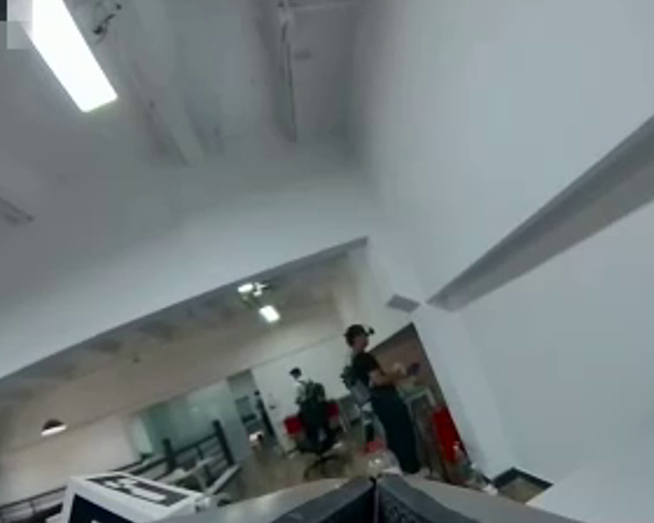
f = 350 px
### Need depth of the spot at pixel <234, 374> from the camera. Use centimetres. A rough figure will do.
390

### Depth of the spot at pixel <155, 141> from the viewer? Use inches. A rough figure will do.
83

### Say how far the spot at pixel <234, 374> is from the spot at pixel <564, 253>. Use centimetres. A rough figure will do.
368

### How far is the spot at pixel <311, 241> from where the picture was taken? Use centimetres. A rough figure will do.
227

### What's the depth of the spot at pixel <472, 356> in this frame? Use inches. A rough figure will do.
74

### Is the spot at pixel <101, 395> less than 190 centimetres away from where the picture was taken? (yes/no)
no

